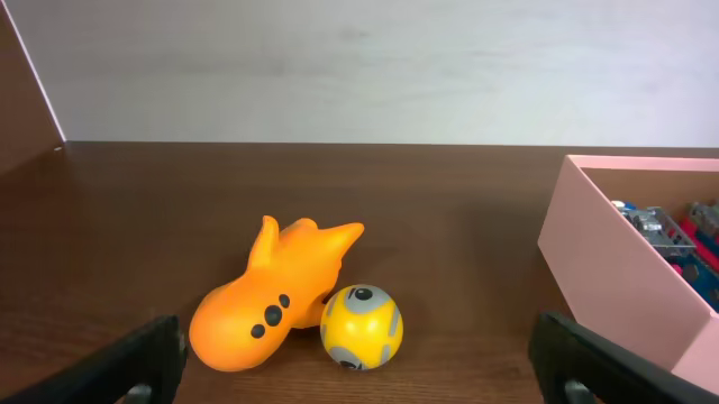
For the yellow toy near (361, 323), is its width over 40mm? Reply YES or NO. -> YES
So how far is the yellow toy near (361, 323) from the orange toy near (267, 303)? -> 64mm
